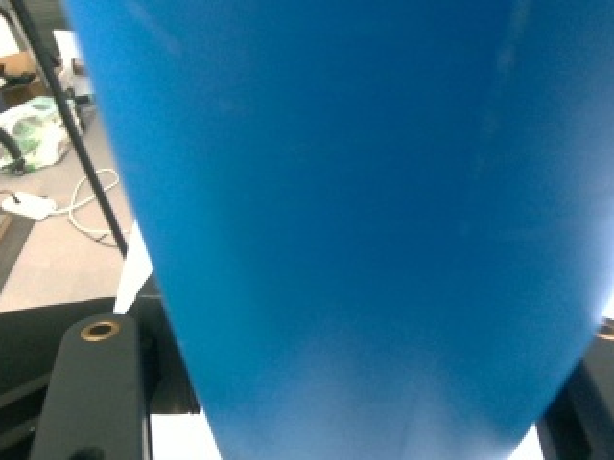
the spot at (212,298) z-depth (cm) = 5.2
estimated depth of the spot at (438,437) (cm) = 6.9
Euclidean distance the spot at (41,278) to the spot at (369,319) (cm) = 170.2
